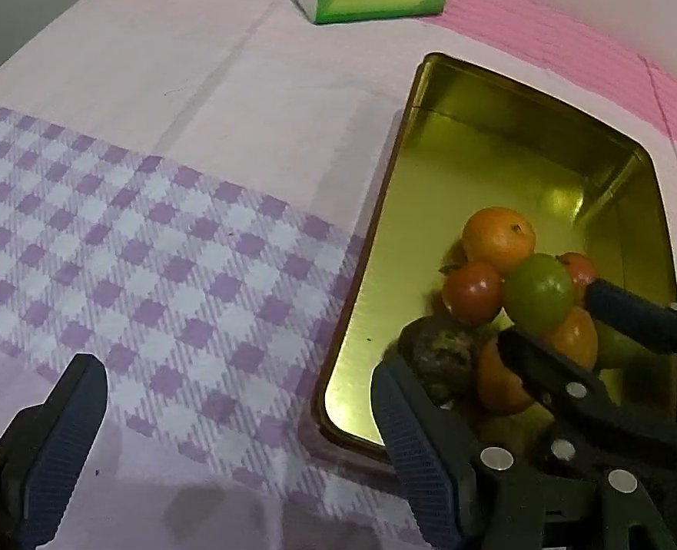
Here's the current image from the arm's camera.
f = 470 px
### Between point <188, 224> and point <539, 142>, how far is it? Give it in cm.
23.7 centimetres

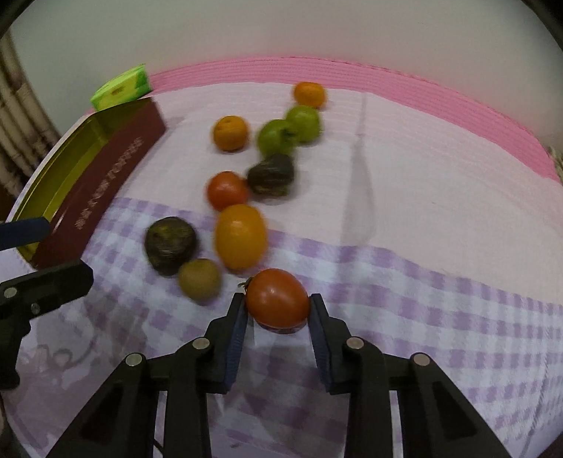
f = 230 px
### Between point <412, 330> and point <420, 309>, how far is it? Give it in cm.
1.6 centimetres

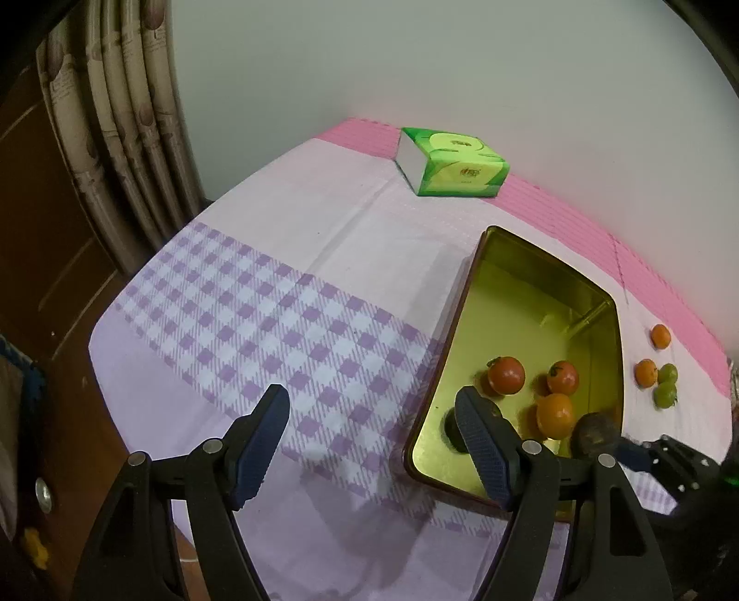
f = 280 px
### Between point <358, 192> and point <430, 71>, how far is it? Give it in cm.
29.0 centimetres

